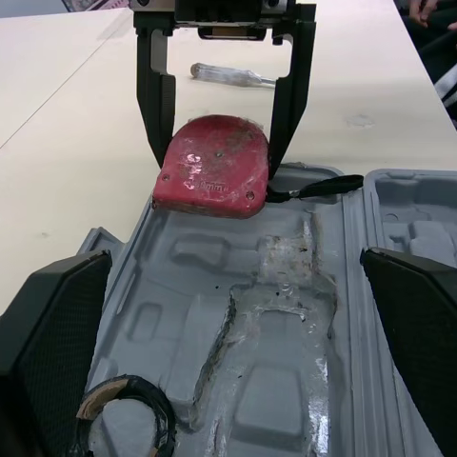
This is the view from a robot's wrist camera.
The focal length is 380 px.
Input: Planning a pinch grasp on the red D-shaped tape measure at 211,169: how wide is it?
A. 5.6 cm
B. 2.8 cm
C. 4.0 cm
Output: A. 5.6 cm
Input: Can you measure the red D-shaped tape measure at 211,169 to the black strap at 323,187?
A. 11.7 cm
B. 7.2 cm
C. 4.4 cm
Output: B. 7.2 cm
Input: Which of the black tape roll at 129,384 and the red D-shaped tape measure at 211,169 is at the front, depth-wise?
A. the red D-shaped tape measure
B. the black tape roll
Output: B. the black tape roll
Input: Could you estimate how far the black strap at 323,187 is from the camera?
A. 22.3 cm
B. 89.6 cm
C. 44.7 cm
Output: A. 22.3 cm
